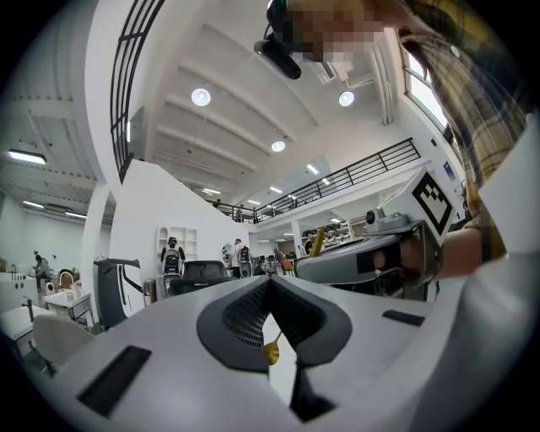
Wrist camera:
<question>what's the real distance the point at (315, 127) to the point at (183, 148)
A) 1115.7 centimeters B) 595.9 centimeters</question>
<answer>B)</answer>
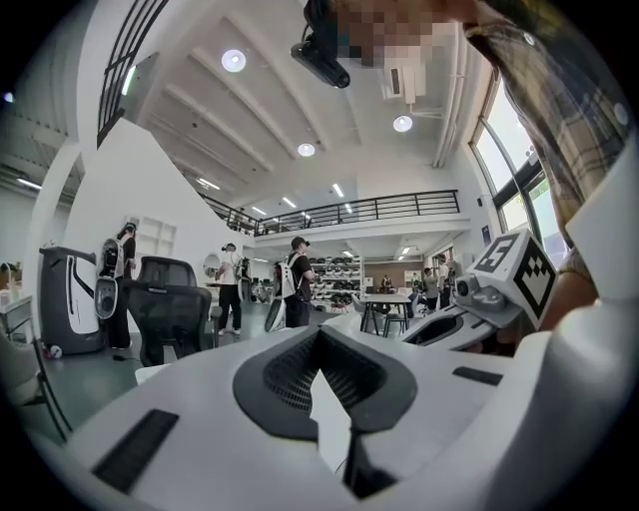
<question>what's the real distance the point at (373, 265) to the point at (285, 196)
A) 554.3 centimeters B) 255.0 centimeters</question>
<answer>A)</answer>
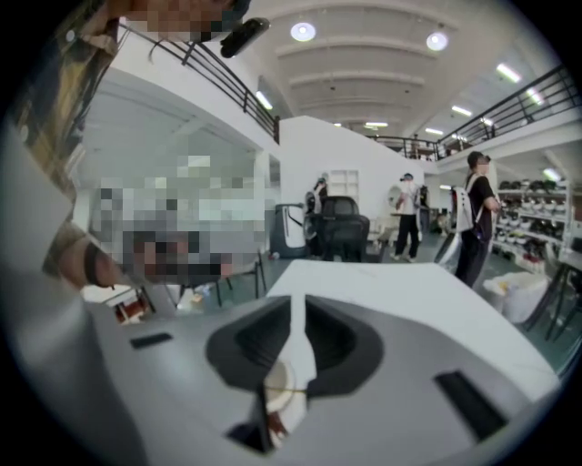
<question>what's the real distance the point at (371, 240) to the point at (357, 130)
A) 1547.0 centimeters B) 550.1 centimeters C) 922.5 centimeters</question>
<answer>B)</answer>
